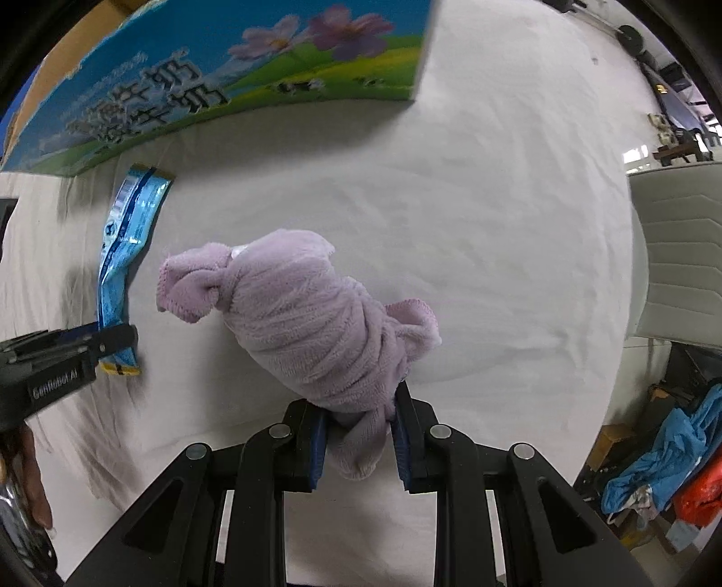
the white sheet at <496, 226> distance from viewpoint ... 11.2 centimetres
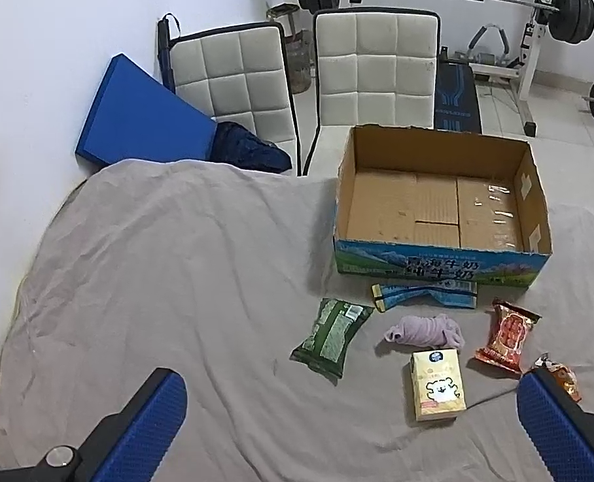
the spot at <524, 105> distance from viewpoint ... 187.7 centimetres
